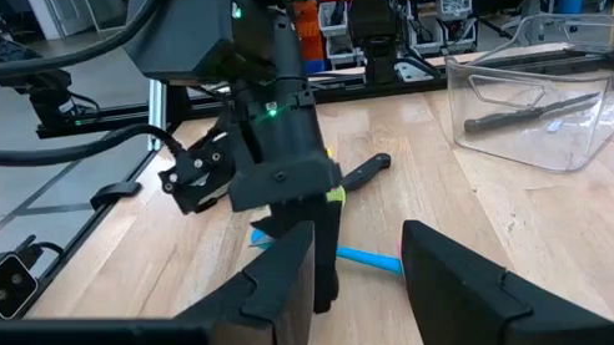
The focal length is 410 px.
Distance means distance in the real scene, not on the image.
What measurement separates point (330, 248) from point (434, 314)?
7.34 inches

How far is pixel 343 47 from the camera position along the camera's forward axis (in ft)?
7.301

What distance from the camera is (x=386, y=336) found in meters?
0.284

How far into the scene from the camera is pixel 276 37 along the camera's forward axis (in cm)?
26.2

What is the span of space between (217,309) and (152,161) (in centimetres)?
57.7

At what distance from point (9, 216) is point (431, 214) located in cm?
262.5

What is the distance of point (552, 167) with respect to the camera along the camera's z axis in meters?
0.419

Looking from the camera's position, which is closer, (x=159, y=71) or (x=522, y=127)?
(x=159, y=71)

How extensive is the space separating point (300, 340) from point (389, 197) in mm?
357

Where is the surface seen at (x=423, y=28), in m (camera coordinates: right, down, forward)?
(0.629, -0.780, 2.145)

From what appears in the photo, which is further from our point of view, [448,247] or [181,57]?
[181,57]

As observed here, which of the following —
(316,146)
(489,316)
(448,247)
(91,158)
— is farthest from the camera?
(91,158)

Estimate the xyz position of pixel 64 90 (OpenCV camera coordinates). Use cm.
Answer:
(-44.2, -15.0, 74.3)

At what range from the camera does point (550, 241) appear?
334 mm

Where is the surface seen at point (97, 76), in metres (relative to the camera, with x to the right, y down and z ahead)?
(-2.209, -1.017, 4.305)

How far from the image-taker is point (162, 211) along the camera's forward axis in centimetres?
47.6

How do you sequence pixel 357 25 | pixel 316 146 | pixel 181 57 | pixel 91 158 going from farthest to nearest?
1. pixel 91 158
2. pixel 357 25
3. pixel 316 146
4. pixel 181 57

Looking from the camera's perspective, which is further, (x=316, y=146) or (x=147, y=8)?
(x=316, y=146)

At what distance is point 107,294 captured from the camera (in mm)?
369

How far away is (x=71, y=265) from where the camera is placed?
414 mm

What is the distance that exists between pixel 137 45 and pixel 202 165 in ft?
0.284

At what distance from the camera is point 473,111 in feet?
1.488

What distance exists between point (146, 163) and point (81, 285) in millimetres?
245
